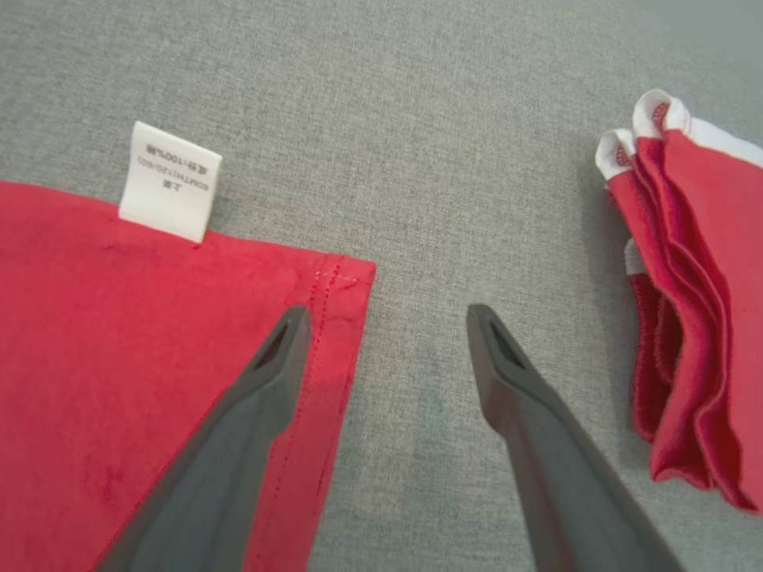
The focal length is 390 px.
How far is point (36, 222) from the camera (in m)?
0.119
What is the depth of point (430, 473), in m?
0.141
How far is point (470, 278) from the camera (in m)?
0.161
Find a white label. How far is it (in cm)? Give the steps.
Pixel: (170, 182)
Edges: (128, 168), (214, 196)
Size in the image = sqrt((214 - 128)**2 + (196 - 168)**2) = 90 px
Physical size ~ 2.7 cm
Depth = focal length * physical size / size in the image = 390 * 2.7 / 90 = 11.7 cm
